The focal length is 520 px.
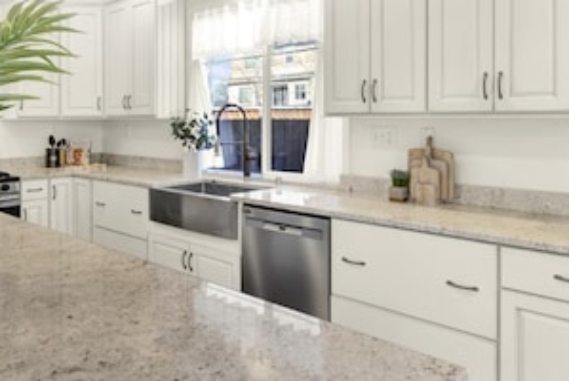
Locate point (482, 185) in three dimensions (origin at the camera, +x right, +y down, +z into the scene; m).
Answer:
(0.98, -0.05, 2.76)

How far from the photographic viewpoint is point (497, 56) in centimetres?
233

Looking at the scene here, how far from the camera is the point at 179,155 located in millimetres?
4280

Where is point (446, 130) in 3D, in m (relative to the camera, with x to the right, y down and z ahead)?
(0.84, -0.34, 2.83)

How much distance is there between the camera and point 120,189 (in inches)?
147

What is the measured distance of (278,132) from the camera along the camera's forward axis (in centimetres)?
365

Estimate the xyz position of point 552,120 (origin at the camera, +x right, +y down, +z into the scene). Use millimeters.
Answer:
(1226, -340, 2508)

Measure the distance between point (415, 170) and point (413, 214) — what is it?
15.6 inches

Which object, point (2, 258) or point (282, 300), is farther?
point (282, 300)

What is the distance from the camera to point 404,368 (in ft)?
3.14

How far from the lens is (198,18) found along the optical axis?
393 centimetres

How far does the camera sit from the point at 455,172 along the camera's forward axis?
2.82m

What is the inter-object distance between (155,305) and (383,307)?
1.47 m

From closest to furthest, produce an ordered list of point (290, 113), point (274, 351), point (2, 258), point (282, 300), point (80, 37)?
point (274, 351)
point (2, 258)
point (282, 300)
point (290, 113)
point (80, 37)

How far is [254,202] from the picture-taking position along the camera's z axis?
2833mm

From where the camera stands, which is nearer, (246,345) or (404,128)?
(246,345)

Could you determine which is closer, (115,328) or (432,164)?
(115,328)

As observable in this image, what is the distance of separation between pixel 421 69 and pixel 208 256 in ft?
5.21

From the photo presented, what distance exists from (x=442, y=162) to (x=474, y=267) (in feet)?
2.43

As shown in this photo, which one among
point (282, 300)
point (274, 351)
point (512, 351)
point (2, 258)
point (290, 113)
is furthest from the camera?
point (290, 113)

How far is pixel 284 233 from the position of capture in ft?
8.93

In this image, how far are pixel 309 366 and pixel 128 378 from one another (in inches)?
11.8

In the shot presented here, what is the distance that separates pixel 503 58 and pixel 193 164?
7.57ft
